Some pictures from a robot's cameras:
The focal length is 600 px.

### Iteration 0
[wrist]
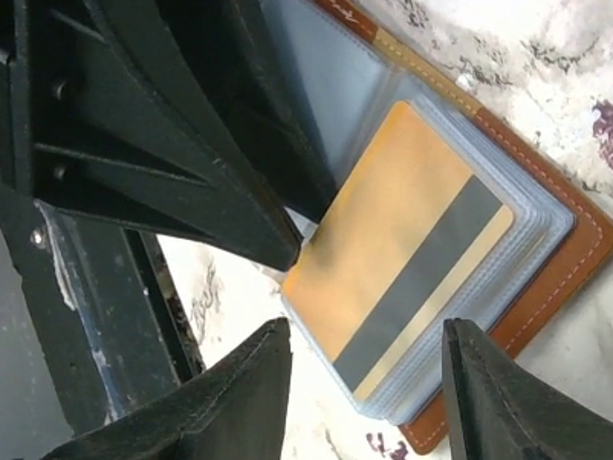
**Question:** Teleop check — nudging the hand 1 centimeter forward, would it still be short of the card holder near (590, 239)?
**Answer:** yes


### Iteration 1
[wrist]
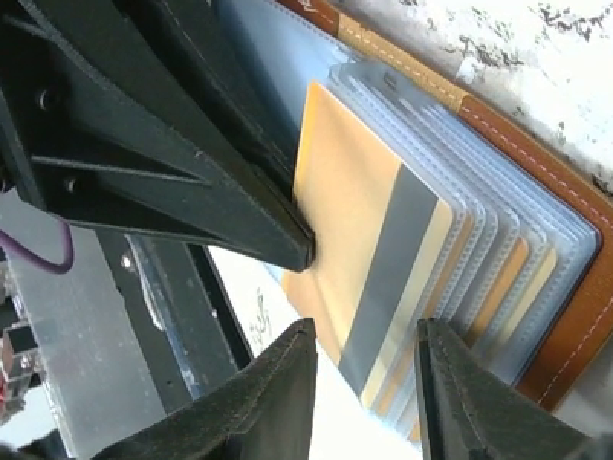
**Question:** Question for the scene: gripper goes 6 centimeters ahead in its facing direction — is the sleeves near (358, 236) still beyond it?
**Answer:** no


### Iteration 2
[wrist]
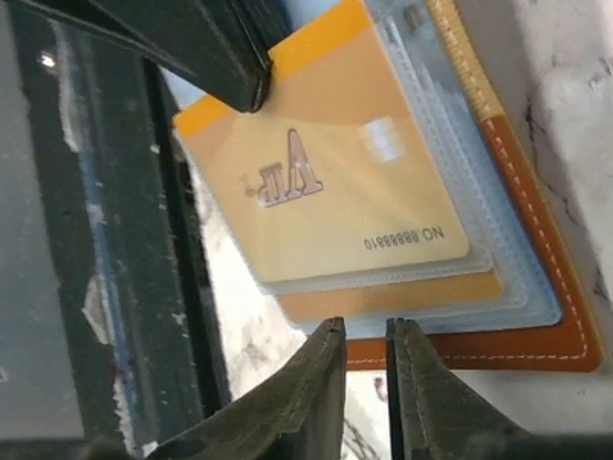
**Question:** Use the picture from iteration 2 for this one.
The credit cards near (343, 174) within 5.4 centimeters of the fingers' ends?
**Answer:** yes

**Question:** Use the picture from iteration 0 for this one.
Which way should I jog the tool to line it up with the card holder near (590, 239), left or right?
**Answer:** right

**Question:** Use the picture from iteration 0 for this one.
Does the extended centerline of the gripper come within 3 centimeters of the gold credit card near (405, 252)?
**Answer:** yes

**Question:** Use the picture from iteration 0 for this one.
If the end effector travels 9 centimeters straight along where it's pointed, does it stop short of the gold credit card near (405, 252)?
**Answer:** no

